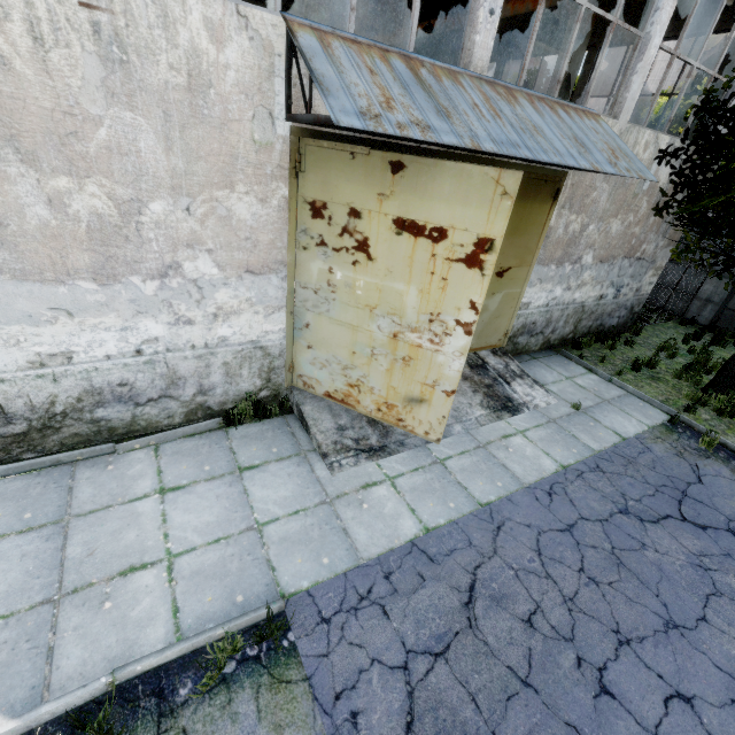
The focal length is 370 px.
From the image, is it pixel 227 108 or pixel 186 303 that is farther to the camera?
pixel 186 303

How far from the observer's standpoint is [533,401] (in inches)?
315

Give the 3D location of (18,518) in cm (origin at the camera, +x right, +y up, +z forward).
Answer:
(-413, -179, 436)

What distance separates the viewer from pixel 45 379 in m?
4.73

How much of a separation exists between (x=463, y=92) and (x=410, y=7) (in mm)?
17409

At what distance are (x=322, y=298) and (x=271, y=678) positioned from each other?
451 centimetres

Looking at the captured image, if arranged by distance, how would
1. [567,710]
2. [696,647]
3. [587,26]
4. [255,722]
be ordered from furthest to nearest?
[587,26] → [696,647] → [567,710] → [255,722]

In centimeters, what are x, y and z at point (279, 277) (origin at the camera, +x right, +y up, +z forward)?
(-133, 137, 557)

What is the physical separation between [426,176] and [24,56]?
3.96 m

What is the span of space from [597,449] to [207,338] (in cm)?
716

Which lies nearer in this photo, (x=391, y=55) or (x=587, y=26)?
(x=391, y=55)

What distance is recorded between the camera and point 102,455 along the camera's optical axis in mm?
5301

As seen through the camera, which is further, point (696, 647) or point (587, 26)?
point (587, 26)

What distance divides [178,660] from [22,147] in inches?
203

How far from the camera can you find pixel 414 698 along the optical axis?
3.37 m

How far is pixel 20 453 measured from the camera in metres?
5.03

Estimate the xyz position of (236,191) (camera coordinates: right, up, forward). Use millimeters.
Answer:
(-1684, 2258, 4707)

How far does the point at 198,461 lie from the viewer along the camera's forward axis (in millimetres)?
5445

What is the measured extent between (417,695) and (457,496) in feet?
8.34

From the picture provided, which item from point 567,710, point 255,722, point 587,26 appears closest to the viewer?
point 255,722

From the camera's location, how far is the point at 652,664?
3.90 m

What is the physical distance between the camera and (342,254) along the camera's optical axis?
203 inches

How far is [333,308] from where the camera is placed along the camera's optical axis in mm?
5590
